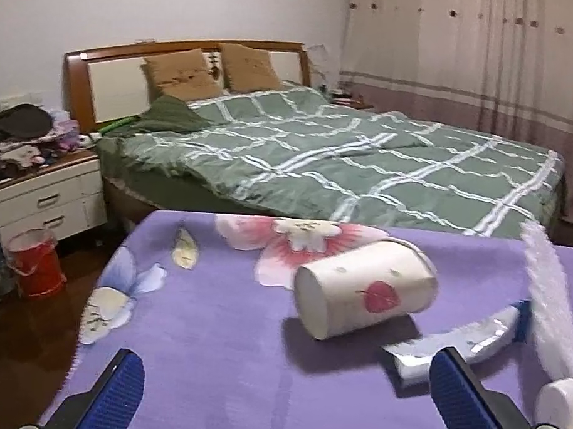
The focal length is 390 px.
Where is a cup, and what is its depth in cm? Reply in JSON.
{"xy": [367, 285], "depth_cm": 24.6}
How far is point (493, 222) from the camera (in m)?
0.83
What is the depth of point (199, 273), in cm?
33.8
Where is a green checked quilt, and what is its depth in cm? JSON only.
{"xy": [286, 152], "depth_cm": 132.6}
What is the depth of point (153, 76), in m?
1.93
